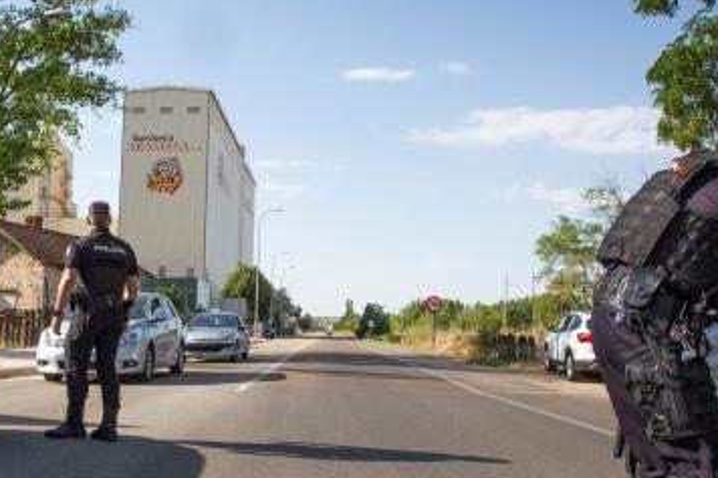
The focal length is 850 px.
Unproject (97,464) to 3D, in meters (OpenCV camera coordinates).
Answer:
(-1.81, 1.56, 5.65)

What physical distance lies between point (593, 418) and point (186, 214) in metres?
70.3

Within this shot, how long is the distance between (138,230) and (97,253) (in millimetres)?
73111

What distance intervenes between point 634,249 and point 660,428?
589 millimetres

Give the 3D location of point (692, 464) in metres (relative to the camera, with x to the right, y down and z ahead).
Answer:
(1.02, 0.70, 2.73)

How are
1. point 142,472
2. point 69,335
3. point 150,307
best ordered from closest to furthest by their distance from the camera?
point 142,472
point 69,335
point 150,307

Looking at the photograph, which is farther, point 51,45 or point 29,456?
point 51,45

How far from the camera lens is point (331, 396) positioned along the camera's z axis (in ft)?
41.8

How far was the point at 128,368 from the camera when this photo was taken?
46.7 feet

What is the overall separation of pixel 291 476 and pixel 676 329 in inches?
136

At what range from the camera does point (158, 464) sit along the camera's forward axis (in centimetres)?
581

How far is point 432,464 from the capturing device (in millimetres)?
6498

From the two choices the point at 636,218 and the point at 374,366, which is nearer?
the point at 636,218

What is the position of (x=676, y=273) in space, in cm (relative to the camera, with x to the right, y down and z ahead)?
(100, 11, 283)

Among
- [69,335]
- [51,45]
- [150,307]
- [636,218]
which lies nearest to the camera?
[636,218]

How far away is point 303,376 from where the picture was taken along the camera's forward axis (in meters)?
18.1

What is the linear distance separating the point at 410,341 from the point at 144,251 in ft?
93.0

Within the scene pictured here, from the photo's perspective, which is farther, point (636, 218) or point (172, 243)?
point (172, 243)

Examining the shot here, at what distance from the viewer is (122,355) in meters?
14.0

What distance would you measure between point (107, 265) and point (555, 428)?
5417mm

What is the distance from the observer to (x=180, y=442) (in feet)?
22.7

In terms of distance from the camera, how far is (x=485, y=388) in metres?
17.2

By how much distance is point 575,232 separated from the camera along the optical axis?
46677mm
